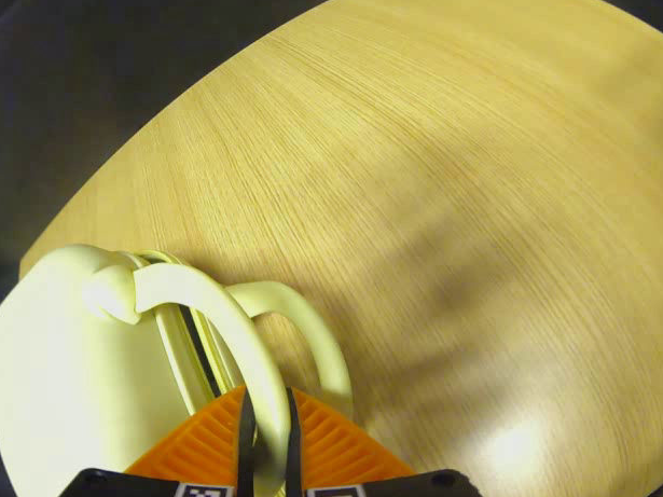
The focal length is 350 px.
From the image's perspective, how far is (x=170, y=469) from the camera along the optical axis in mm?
70

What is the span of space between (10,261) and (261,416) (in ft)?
2.411

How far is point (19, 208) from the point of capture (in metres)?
0.409

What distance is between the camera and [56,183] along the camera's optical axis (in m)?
0.425

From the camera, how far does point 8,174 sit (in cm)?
34.0

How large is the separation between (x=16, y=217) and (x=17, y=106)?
260 mm

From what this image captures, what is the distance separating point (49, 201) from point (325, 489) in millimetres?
632

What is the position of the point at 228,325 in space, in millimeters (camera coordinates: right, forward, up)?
(-35, 111, -30)

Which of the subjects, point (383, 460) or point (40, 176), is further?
point (40, 176)

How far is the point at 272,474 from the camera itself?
0.093m

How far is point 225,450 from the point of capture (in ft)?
0.273

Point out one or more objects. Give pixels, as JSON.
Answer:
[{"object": "pale yellow suitcase", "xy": [72, 380]}, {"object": "wooden bench", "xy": [444, 175]}]

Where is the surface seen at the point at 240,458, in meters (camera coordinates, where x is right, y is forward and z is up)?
(-0.023, 0.081, -0.070)

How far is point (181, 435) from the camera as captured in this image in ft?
0.286

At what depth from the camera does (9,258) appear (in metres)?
0.472

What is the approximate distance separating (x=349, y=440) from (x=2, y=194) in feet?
2.035
